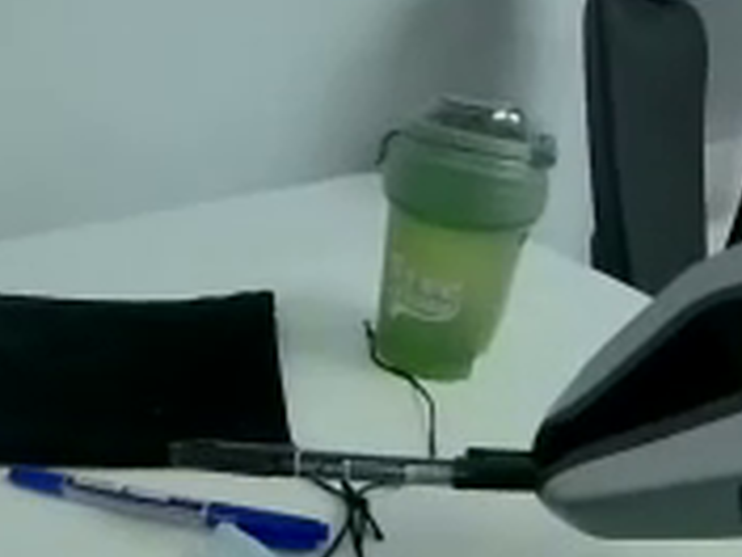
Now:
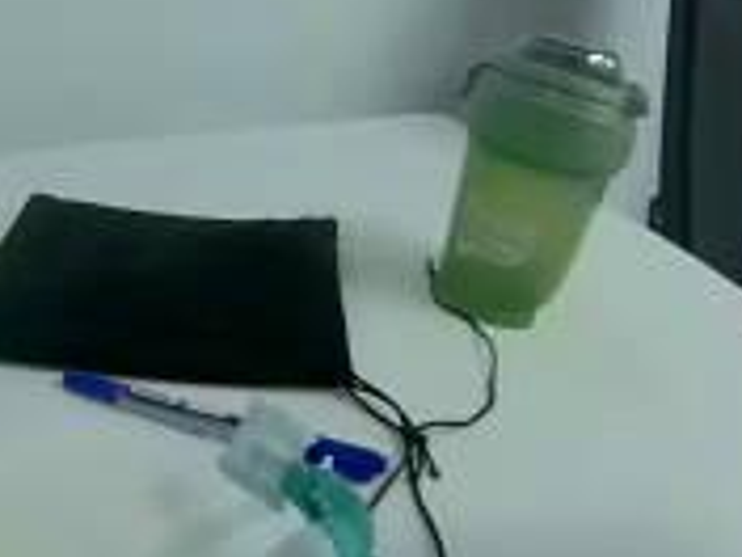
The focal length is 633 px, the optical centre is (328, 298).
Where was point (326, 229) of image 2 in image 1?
[262, 302]
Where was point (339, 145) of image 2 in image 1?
[275, 214]
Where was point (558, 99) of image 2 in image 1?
[467, 159]
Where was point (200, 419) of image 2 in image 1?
[144, 504]
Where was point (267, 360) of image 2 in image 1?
[208, 439]
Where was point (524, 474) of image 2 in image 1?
[465, 527]
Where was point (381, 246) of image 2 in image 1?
[319, 313]
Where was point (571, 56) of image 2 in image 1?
[476, 117]
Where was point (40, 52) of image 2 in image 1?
out of view
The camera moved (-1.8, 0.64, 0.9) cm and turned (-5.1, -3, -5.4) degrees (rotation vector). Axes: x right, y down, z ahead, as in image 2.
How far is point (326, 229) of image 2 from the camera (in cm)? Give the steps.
Match in image 1: (262, 302)
Lens distortion: small
Corrected for the turn = (262, 302) rotated by (5.1, 3, 5.4) degrees = (298, 241)
Parallax in x = 298 - 326 = -28 px
Pixels from centre = 298 - 328 = -30 px
Depth = (focal length * move right - pixels from centre * move ahead) / parallax = (633 * (-1.8) - (-30) * 0.9) / (-28) = (-1139.4 - (-27)) / (-28) = -1112.4 / (-28) = 39.7 cm
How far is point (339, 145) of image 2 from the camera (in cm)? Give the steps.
Match in image 1: (275, 214)
Lens distortion: small
Corrected for the turn = (275, 214) rotated by (5.1, 3, 5.4) degrees = (319, 153)
Parallax in x = 319 - 339 = -20 px
Pixels from centre = 319 - 328 = -9 px
Depth = (focal length * move right - pixels from centre * move ahead) / parallax = (633 * (-1.8) - (-9) * 0.9) / (-20) = (-1139.4 - (-8.1)) / (-20) = -1131.3 / (-20) = 56.6 cm
